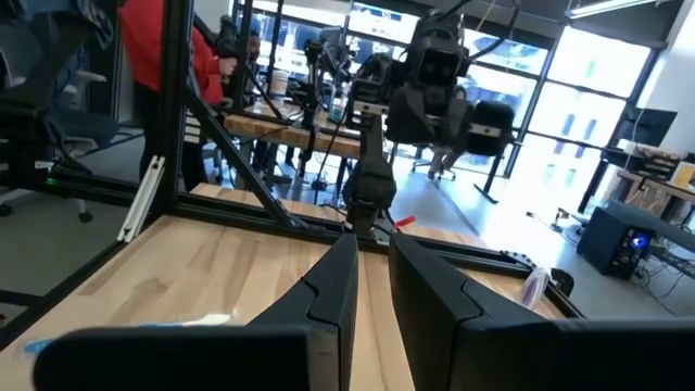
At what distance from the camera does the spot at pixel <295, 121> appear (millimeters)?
Around 1719 mm.
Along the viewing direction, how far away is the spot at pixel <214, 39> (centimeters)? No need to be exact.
169 cm, roughly.
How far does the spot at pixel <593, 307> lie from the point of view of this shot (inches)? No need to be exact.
Somewhere near 90 in.
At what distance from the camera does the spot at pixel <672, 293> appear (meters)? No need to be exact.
It's roughly 2.65 m from the lens.
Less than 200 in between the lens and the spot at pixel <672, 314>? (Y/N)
Y
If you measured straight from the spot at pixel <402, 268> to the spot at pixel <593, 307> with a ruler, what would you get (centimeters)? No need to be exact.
Roughly 282 cm.
